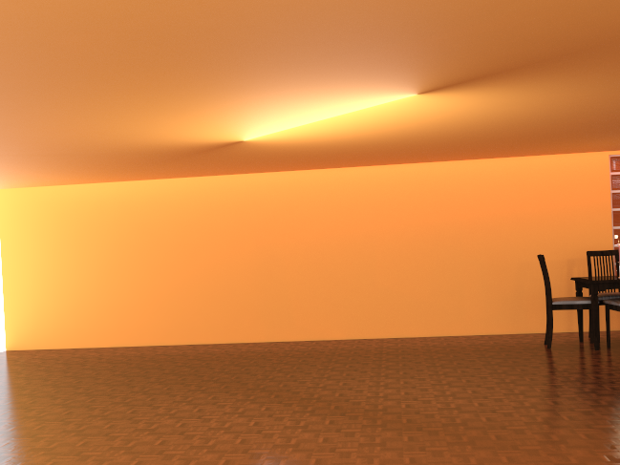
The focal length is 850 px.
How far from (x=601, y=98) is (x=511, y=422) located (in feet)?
6.13

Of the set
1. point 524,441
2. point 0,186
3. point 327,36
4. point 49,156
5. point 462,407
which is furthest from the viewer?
point 0,186

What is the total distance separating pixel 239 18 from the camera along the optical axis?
108 inches

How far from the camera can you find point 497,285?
27.9 feet

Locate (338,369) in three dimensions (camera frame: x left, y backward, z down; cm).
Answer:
(-22, -662, 107)

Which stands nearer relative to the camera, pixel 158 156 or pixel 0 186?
pixel 158 156

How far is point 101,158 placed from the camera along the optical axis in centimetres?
641

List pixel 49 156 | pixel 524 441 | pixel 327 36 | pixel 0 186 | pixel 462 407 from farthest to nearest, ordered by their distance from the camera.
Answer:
pixel 0 186 → pixel 49 156 → pixel 462 407 → pixel 524 441 → pixel 327 36

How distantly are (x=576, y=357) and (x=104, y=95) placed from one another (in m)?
4.44

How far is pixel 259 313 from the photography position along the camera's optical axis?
8.74 meters

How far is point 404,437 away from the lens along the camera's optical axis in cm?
420

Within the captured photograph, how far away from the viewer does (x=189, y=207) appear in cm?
882

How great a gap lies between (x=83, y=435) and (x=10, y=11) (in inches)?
107

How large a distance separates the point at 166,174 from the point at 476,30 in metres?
5.23

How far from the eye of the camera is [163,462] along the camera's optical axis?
3.88 meters

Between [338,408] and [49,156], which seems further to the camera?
[49,156]

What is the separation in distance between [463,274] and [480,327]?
0.55 metres

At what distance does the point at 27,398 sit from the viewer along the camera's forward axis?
5.82 meters

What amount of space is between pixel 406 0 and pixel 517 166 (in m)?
6.11

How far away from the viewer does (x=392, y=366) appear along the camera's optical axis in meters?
6.65

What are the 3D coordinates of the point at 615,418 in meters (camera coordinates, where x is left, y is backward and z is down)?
(-1.58, -4.45, 0.97)

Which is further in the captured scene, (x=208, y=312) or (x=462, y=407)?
(x=208, y=312)

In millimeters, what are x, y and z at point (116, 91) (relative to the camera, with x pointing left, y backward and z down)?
(876, -3804, -638)
